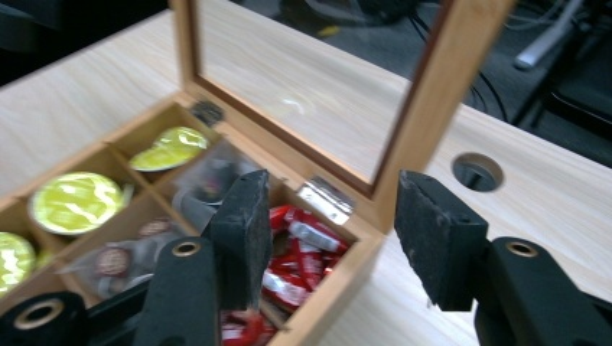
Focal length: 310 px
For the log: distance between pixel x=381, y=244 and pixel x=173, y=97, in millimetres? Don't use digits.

two hundred twenty-two millimetres

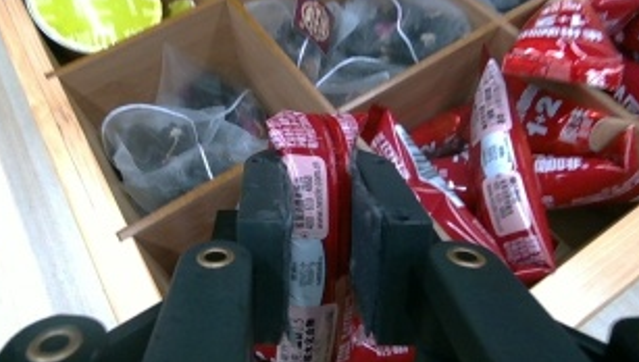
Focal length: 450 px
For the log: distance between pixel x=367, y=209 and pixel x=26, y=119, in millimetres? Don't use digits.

two hundred twenty-seven millimetres

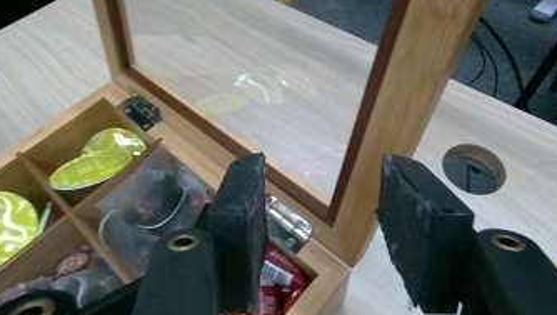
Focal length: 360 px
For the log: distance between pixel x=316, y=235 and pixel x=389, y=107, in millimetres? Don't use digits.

ninety-one millimetres

